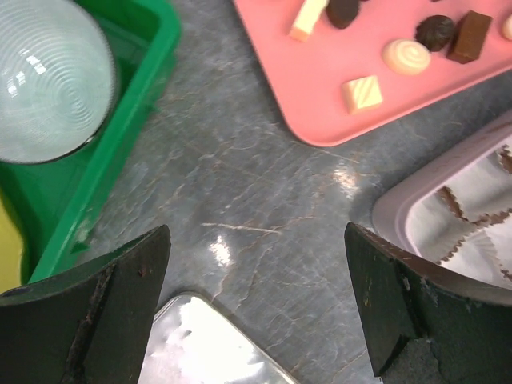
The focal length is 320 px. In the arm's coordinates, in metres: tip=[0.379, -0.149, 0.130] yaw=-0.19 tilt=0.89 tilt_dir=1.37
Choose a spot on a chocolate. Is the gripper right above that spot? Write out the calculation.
Chocolate: at (466, 47)
Going straight down, the gripper lands at: (257, 216)
Offset right in the image ≈ 0.169 m
Offset up in the image ≈ 0.135 m
Image right, in the arm's axes = (cos(yaw), sin(yaw)) = (cos(-0.19), sin(-0.19)) = (0.982, -0.189)
Image up, in the arm's axes = (-sin(yaw), cos(yaw)) = (0.189, 0.982)
Move = offset right × image right + offset up × image up = 0.169 × (0.982, -0.189) + 0.135 × (0.189, 0.982) = (0.191, 0.101) m
New position = tip + move = (0.379, -0.149) + (0.191, 0.101) = (0.570, -0.048) m
Distance to move = √(0.191² + 0.101²) = 0.216 m
Lined up (within 0.02 m)? 0.216 ≥ 0.02, so no
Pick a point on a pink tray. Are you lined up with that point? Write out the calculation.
Pink tray: at (306, 72)
Going straight down, the gripper lands at: (257, 216)
Offset right in the image ≈ 0.041 m
Offset up in the image ≈ 0.119 m
Image right, in the arm's axes = (cos(yaw), sin(yaw)) = (cos(-0.19), sin(-0.19)) = (0.982, -0.189)
Image up, in the arm's axes = (-sin(yaw), cos(yaw)) = (0.189, 0.982)
Move = offset right × image right + offset up × image up = 0.041 × (0.982, -0.189) + 0.119 × (0.189, 0.982) = (0.063, 0.109) m
New position = tip + move = (0.379, -0.149) + (0.063, 0.109) = (0.442, -0.040) m
Distance to move = √(0.063² + 0.109²) = 0.126 m
Lined up (within 0.02 m)? 0.126 ≥ 0.02, so no
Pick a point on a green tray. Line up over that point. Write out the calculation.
Green tray: at (58, 198)
Going straight down, the gripper lands at: (257, 216)
Offset right in the image ≈ -0.166 m
Offset up in the image ≈ 0.015 m
Image right, in the arm's axes = (cos(yaw), sin(yaw)) = (cos(-0.19), sin(-0.19)) = (0.982, -0.189)
Image up, in the arm's axes = (-sin(yaw), cos(yaw)) = (0.189, 0.982)
Move = offset right × image right + offset up × image up = -0.166 × (0.982, -0.189) + 0.015 × (0.189, 0.982) = (-0.160, 0.046) m
New position = tip + move = (0.379, -0.149) + (-0.160, 0.046) = (0.219, -0.103) m
Distance to move = √((-0.160)² + 0.046²) = 0.166 m
Lined up before the move (within 0.02 m)? 0.166 ≥ 0.02, so no
